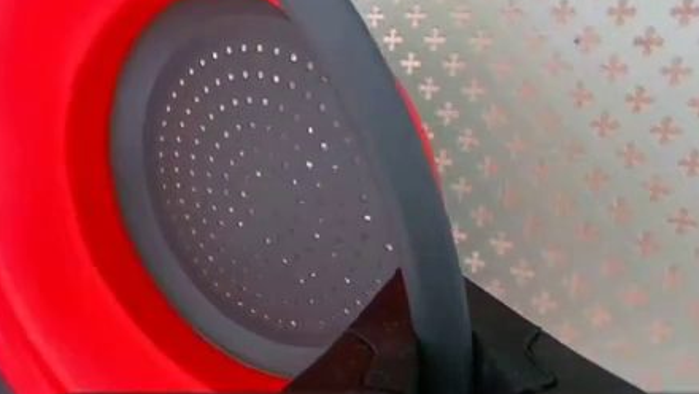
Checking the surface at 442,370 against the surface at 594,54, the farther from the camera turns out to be the surface at 594,54.
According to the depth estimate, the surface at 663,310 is 14.0 cm from the camera.
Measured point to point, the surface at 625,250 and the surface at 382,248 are 7.3 cm apart.
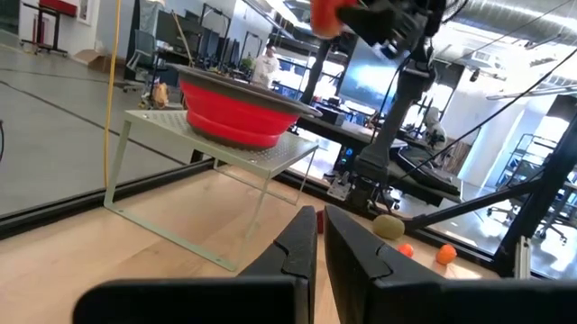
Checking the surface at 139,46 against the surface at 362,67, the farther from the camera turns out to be the surface at 139,46.
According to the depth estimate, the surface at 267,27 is 444.4 cm from the camera.
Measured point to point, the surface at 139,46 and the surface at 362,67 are 373.9 cm apart.
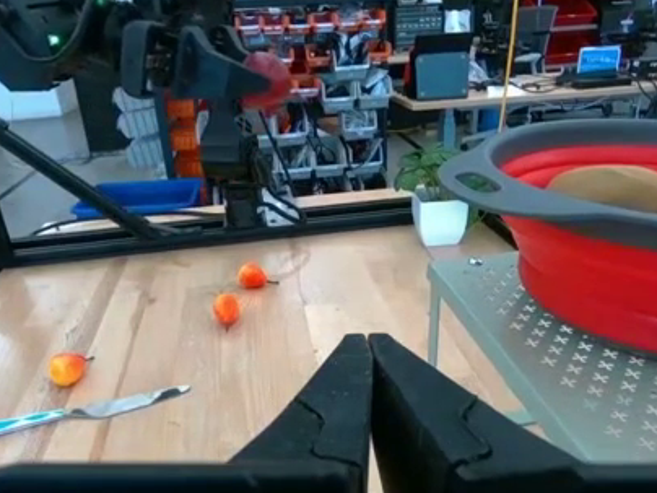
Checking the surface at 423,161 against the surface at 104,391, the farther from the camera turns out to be the surface at 423,161.
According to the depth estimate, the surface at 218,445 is 41.9 cm from the camera.
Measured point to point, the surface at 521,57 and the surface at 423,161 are 324.2 cm apart.
